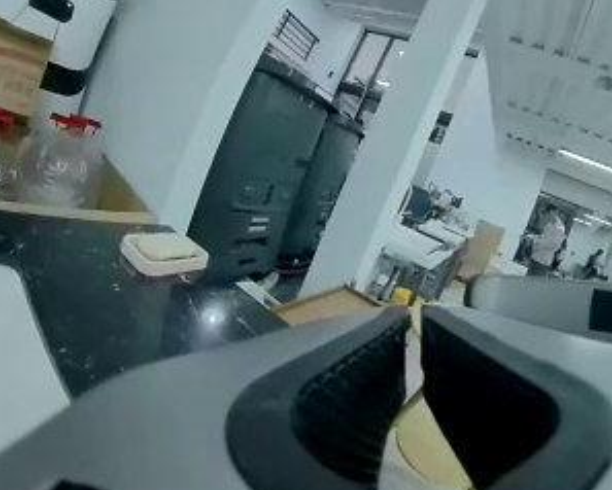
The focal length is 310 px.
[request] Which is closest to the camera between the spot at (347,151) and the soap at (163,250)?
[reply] the soap at (163,250)
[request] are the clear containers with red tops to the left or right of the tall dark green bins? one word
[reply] left
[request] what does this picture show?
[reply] a tilted view past a gripper's dark jaws of a dark shiny counter with a small white dish on it, large dark green bins behind, and a bright workspace with people in the background.
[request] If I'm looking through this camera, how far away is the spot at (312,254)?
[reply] 6.7 ft
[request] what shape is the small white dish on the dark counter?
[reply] rectangular with rounded corners
